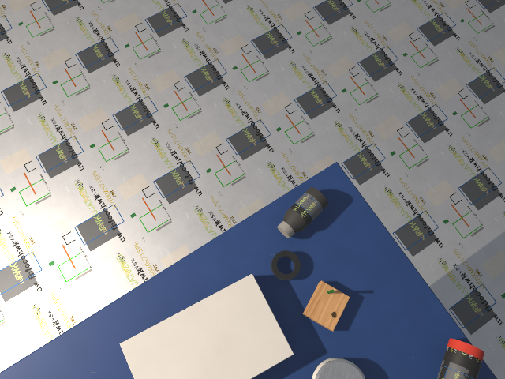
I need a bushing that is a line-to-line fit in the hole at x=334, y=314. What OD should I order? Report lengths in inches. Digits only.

0.4

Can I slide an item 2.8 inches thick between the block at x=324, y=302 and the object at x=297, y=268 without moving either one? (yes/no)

no

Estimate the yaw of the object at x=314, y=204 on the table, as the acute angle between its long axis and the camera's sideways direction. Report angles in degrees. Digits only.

45

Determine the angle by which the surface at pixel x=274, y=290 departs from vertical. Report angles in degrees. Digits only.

90

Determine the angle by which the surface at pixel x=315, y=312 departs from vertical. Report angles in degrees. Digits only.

90

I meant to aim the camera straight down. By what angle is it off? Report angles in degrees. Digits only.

17

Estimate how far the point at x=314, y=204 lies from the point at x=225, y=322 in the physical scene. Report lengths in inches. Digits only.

9.8

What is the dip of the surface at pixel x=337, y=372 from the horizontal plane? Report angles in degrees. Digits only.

0

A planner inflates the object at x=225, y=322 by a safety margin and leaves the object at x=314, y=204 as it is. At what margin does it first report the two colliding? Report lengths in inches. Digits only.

3.6

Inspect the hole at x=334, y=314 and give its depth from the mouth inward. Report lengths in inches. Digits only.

0.5

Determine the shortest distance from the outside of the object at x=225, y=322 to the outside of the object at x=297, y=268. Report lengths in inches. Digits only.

1.4

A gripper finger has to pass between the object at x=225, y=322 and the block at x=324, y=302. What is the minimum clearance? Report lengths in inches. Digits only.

1.9

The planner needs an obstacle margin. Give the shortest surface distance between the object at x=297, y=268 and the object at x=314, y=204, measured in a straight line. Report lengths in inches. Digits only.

0.8

